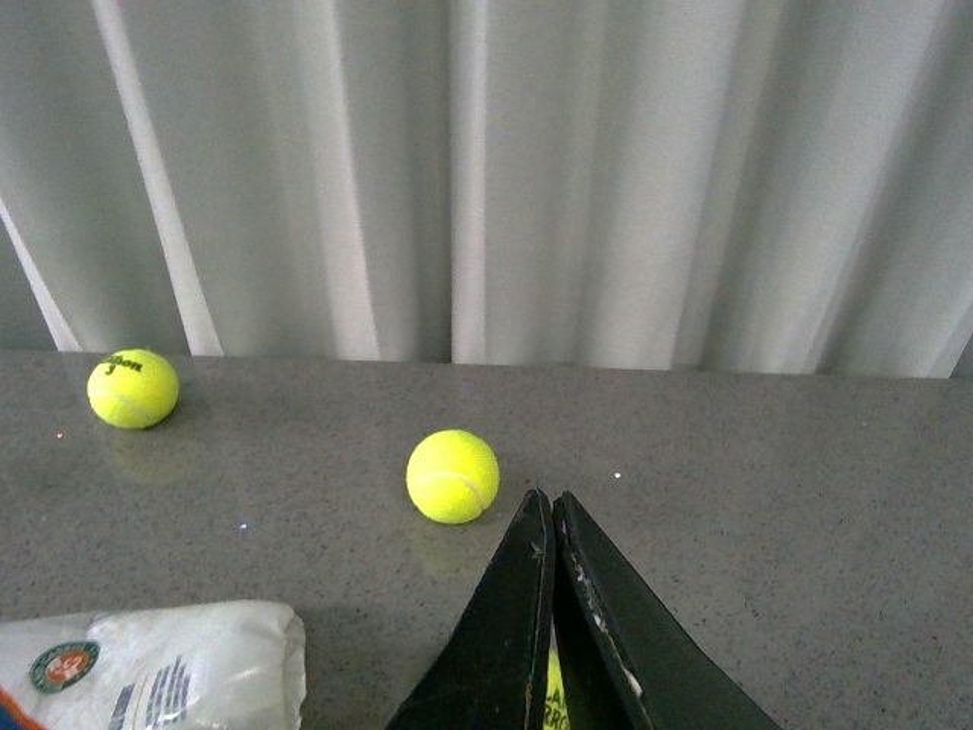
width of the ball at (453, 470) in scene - 6.7 centimeters
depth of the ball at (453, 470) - 42.5 centimeters
